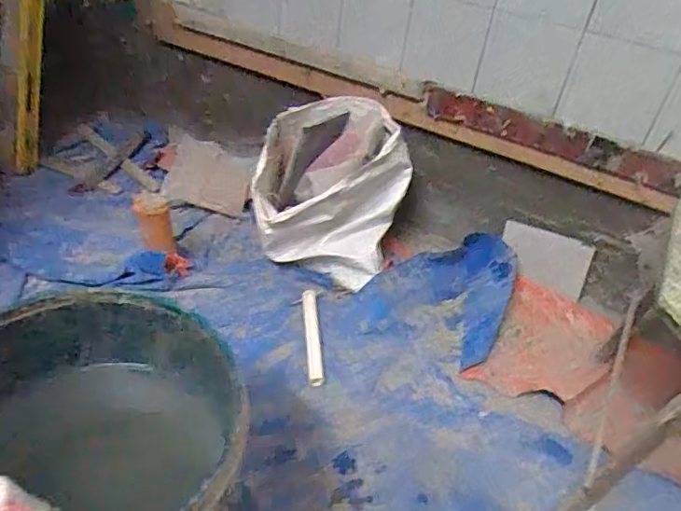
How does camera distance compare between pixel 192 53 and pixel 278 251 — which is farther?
pixel 192 53

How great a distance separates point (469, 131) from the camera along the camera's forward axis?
95.7cm

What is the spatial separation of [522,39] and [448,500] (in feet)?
2.433

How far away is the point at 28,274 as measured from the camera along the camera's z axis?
3.265 ft

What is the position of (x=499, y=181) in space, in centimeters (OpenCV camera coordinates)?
(30.6, -14.3, 102.2)

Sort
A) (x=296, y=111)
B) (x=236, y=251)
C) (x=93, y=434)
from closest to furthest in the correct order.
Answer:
1. (x=93, y=434)
2. (x=296, y=111)
3. (x=236, y=251)

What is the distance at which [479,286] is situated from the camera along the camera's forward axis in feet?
3.562

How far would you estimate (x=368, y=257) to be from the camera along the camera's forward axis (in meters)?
1.022

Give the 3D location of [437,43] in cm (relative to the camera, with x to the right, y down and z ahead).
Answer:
(18.3, -39.8, 99.7)

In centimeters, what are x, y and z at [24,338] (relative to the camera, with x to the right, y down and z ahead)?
(-36.3, 9.5, 61.0)

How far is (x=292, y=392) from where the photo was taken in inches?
34.78

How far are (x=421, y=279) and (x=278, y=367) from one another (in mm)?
353

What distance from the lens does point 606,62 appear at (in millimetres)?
810

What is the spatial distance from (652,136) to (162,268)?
85.8cm

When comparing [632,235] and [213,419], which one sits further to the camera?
[632,235]

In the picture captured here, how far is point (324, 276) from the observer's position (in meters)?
1.072

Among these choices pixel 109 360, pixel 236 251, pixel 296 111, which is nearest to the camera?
pixel 109 360

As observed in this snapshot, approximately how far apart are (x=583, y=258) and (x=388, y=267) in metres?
0.375

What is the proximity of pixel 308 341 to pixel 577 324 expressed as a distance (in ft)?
1.673

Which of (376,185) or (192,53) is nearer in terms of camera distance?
(376,185)

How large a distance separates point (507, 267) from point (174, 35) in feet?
2.762

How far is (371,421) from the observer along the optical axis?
2.825 ft

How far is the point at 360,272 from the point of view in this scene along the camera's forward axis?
104.8 centimetres
